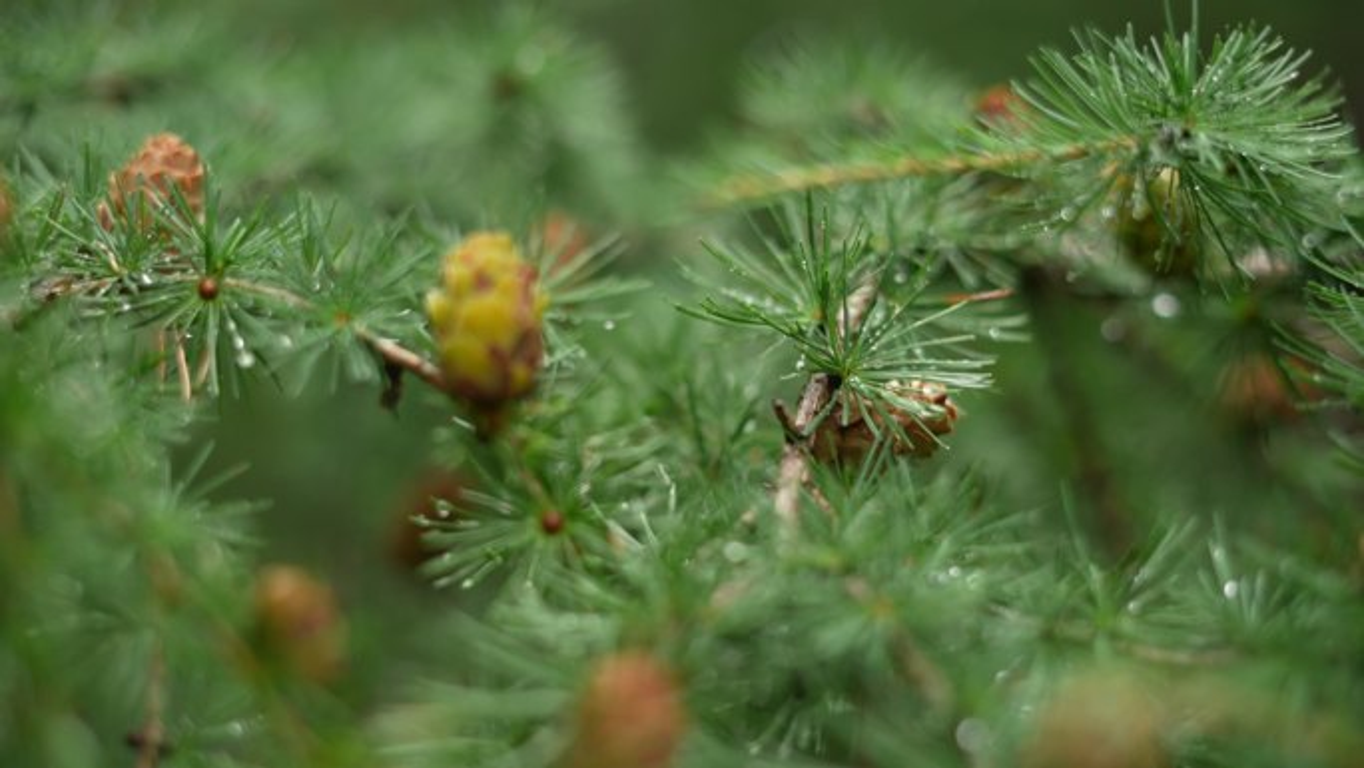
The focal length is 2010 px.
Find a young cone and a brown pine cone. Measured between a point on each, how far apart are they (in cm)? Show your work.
Young cone: at (489, 322), depth ≈ 28.4 cm
Brown pine cone: at (902, 435), depth ≈ 30.0 cm
Gap across the image ≈ 6.2 cm
Depth gap = 30.0 - 28.4 = 1.6 cm
Total distance = √(gap across the image² + depth gap²) = √(6.2² + 1.6²) = 6.4 cm
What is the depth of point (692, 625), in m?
0.26
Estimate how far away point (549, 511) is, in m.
0.30
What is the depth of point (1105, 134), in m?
0.31
